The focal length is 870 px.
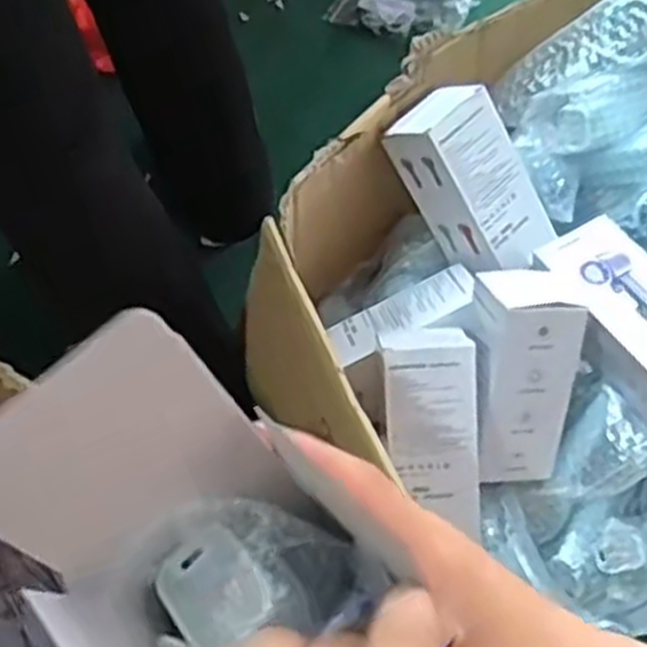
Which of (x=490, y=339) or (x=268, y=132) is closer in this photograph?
(x=490, y=339)

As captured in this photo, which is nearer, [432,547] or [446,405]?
[432,547]

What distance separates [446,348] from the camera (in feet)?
2.219

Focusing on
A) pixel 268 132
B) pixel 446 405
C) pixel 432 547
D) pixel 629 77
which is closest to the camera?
pixel 432 547

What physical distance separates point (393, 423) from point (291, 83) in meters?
0.680

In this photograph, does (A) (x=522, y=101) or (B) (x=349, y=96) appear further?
(B) (x=349, y=96)

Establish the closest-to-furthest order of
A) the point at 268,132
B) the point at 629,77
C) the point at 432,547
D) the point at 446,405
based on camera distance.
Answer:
1. the point at 432,547
2. the point at 446,405
3. the point at 629,77
4. the point at 268,132

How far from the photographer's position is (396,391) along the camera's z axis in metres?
0.682

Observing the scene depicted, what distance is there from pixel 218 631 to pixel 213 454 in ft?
0.166

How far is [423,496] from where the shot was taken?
694 mm

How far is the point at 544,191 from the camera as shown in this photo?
0.794 m

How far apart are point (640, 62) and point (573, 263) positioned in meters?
0.187

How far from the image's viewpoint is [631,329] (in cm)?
69.9

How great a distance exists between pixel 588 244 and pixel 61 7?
0.469m

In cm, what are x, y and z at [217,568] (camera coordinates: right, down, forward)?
(-3.2, 7.4, 26.0)

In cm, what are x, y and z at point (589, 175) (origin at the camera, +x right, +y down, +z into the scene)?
(24.6, -13.7, 82.0)

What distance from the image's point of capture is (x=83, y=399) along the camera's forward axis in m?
0.210

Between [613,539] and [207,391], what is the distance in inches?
23.04

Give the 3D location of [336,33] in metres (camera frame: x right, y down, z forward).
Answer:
(0.017, -0.414, 1.250)

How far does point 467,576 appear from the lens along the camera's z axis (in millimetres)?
270

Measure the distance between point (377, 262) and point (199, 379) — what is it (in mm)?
661

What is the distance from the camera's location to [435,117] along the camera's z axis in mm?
729

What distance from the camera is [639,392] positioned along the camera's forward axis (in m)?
0.719
